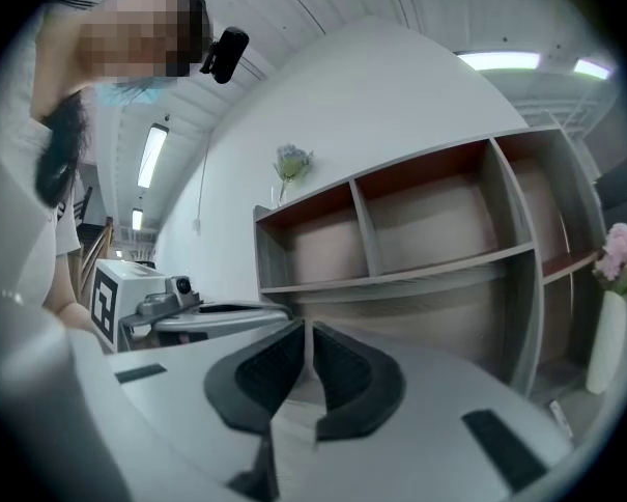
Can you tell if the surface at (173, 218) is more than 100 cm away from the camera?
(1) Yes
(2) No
(1)
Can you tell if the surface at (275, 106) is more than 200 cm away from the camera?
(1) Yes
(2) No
(2)
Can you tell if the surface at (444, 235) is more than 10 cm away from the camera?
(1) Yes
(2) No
(1)
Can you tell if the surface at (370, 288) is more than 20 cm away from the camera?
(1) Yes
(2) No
(1)
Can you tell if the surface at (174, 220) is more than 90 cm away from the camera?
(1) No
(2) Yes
(2)
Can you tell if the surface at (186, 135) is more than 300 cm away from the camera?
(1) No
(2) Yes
(1)
